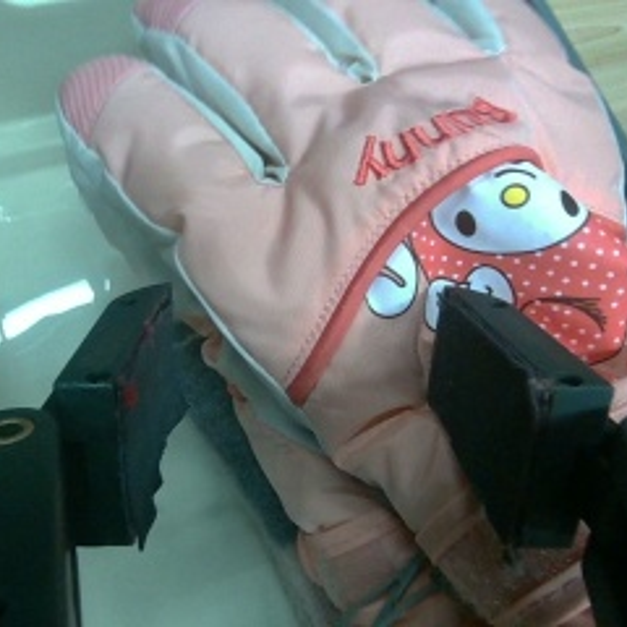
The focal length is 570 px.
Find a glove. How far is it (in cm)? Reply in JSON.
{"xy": [348, 155], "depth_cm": 8.8}
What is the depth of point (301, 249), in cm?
8.6
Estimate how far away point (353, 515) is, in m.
0.099
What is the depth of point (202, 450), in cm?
18.3
